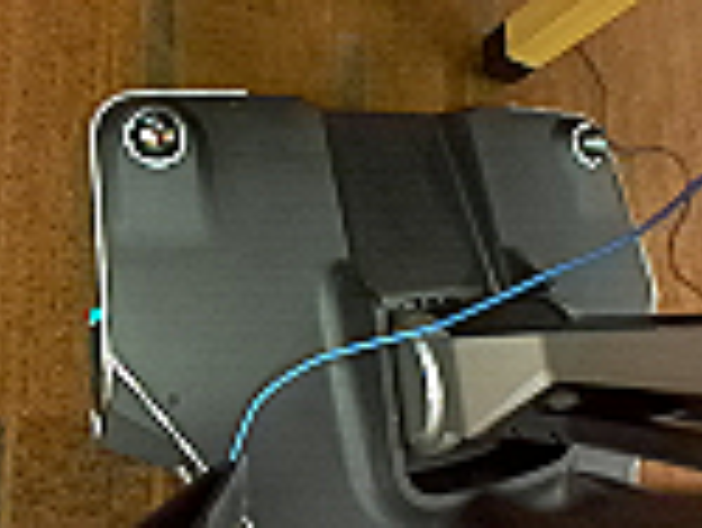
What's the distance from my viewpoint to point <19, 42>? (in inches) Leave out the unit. 26.6
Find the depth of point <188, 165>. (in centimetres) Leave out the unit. 46.2
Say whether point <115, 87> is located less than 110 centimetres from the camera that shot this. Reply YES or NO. YES
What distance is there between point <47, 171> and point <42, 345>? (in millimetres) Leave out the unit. 234
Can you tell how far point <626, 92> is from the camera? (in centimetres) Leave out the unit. 121.0
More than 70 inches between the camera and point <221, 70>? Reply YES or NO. NO
